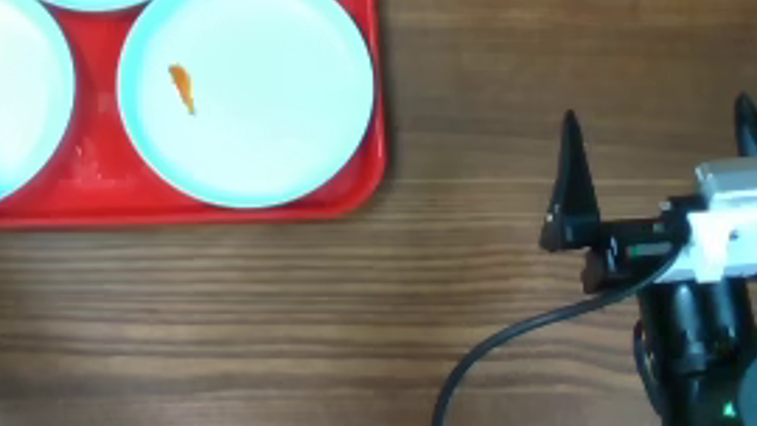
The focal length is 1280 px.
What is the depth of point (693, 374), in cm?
66.8
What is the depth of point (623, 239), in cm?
68.6
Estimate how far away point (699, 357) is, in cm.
66.9
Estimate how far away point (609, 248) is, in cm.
68.5
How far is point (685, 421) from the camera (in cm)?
66.6
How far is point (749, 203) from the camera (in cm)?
74.3
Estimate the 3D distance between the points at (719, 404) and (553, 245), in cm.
13.2
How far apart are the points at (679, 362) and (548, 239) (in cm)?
9.8
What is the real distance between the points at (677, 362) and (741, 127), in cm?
15.2
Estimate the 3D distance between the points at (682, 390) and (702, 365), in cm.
1.8
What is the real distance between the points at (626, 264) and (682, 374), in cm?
6.3
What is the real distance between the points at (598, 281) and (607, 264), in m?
0.031
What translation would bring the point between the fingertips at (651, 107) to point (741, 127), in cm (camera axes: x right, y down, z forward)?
5.0, 1.1, -0.5
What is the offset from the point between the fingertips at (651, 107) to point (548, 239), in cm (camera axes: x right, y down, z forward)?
-6.5, 7.5, -1.5
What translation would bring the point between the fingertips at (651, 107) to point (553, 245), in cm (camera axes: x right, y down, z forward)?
-6.5, 7.7, -2.9
